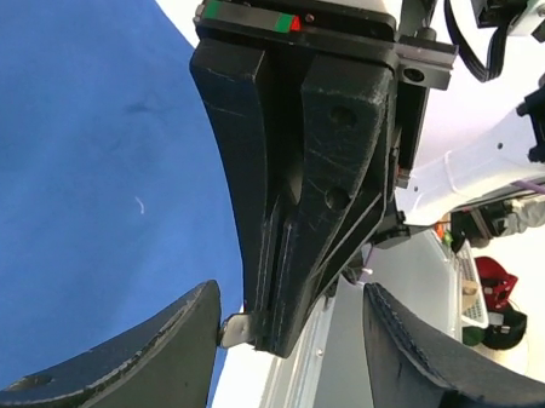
In gripper-forward terms, how far away is the cloth at x=78, y=202 from the tips? In inches, please.

6.8

does the gripper need to shift left to line up with the cloth at x=78, y=202
True or false?

true

